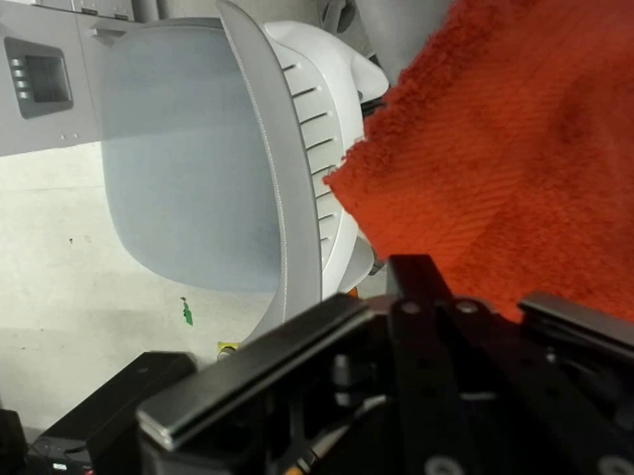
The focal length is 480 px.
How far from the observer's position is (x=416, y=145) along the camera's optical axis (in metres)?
0.20

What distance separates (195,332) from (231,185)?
2.685 feet

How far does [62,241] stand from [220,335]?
0.59 meters

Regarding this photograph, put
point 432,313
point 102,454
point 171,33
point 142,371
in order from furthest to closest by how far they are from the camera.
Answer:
point 142,371, point 102,454, point 171,33, point 432,313

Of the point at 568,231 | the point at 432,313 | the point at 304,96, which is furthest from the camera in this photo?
the point at 304,96

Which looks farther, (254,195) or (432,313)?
(254,195)

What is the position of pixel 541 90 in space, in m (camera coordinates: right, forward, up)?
(0.101, 0.216, 0.066)

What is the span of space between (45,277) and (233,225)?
3.628ft

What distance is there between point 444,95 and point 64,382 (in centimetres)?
192.1

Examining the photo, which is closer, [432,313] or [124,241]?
[432,313]

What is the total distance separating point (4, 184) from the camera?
1.56 m

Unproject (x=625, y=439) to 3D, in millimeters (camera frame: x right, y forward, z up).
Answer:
(47, 73, -31)

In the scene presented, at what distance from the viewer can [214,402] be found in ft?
0.29

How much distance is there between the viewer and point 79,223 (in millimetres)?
1518

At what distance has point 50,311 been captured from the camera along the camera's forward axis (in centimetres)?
168.0

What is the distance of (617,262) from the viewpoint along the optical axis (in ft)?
0.67

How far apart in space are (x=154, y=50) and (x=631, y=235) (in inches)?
31.10

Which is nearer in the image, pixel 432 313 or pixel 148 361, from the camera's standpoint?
pixel 432 313

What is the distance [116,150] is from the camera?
2.925 ft

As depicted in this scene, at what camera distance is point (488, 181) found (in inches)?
8.09

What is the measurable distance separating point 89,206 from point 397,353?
1.56m

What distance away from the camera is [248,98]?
781 mm

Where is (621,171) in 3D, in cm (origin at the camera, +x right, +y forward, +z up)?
(14.1, 22.1, 3.0)
